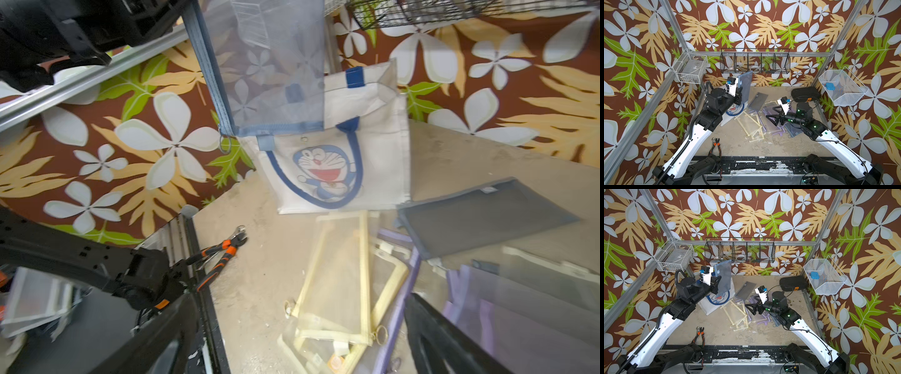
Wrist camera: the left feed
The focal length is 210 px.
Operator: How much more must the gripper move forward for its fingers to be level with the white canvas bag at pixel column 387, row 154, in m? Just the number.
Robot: 0.297
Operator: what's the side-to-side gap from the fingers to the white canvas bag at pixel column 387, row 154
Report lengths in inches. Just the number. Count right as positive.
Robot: 6.1
